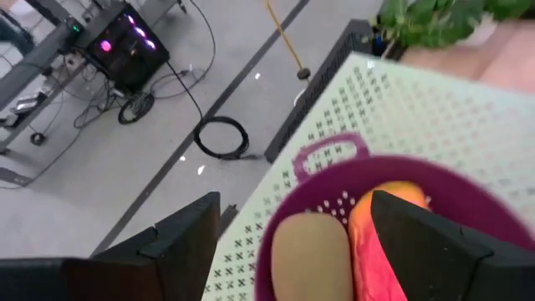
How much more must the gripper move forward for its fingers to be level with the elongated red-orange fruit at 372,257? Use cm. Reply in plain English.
3 cm more.
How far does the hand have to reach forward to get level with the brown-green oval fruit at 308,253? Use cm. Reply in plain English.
Roughly 3 cm.
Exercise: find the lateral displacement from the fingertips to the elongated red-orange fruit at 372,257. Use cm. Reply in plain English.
5 cm to the right, roughly.
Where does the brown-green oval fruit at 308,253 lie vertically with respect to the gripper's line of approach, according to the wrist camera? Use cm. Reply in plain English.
Target offset 5 cm down.
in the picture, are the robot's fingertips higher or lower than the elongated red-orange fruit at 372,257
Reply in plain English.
The robot's fingertips are higher in the picture.
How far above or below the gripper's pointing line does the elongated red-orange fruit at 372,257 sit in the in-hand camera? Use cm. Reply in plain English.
That's 6 cm down, gripper frame.
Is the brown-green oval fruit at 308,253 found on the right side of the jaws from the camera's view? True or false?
true
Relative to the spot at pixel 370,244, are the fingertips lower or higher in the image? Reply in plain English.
In the image, the fingertips appear higher than the spot at pixel 370,244.
